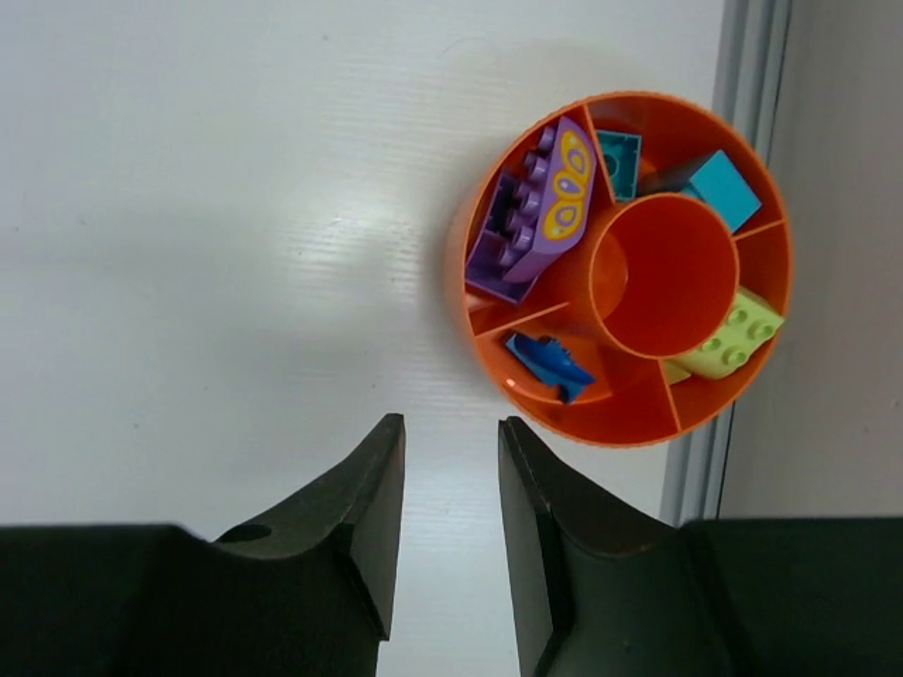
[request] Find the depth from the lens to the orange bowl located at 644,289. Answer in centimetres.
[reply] In this image, the depth of the orange bowl located at 644,289 is roughly 28.1 centimetres.
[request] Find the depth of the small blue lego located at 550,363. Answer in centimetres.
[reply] In this image, the depth of the small blue lego located at 550,363 is roughly 28.0 centimetres.
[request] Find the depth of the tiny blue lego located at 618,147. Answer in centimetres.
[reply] In this image, the depth of the tiny blue lego located at 618,147 is roughly 27.8 centimetres.
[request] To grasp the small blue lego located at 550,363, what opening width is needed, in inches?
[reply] A gripper closing on the small blue lego located at 550,363 needs an opening of about 0.8 inches.
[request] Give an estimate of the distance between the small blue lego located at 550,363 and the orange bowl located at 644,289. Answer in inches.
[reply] In the real scene, the small blue lego located at 550,363 and the orange bowl located at 644,289 are separated by 2.4 inches, point to point.
